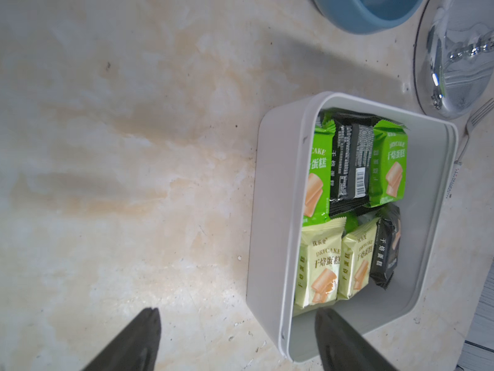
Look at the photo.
**What is the depth gap between the gripper fingertips and the packets at [389, 166], along the approach direction only? In cm, please. Number only.**
11.1

**What planar nudge makes the fingers point straight at the packets at [389, 166]? In cm, please. Number only. Use signs: + is right and up.**
[+14.2, +2.4]

